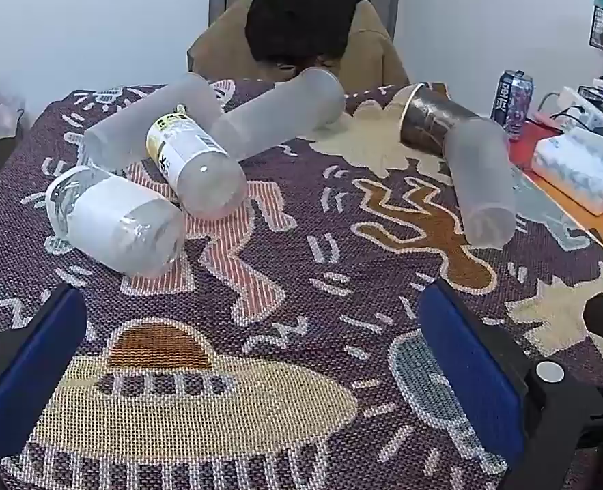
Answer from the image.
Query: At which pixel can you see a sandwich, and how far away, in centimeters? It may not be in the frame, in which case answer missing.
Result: missing
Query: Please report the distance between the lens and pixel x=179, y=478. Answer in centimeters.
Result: 20.1 cm.
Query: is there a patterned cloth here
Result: Yes.
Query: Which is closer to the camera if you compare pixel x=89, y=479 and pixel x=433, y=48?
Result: Pixel x=89, y=479.
